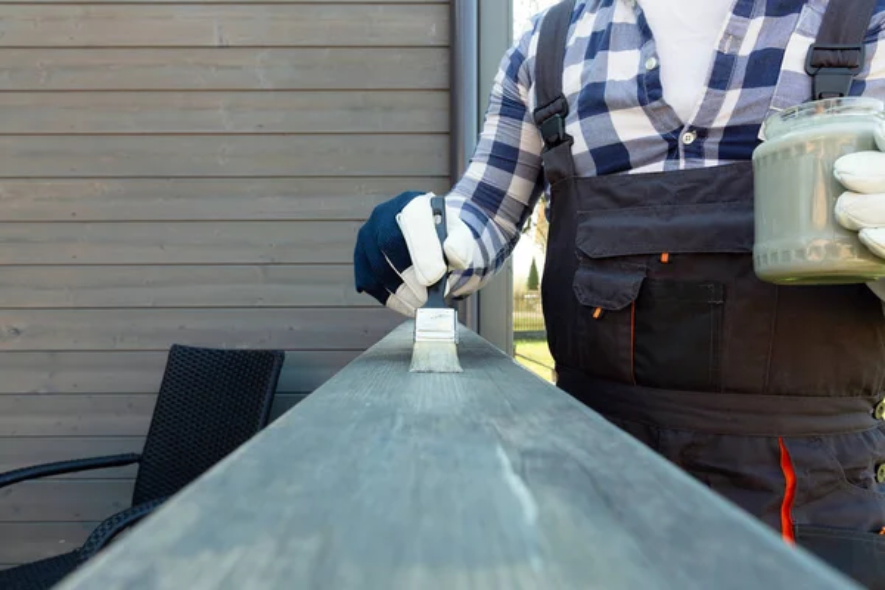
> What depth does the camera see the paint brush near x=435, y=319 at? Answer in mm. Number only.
845
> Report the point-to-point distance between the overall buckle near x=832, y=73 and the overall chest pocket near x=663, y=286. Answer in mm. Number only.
258
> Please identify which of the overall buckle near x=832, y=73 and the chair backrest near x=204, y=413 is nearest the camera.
overall buckle
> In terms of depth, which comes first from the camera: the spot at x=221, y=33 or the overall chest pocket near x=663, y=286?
overall chest pocket near x=663, y=286
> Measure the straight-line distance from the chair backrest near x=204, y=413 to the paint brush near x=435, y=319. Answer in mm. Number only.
1035
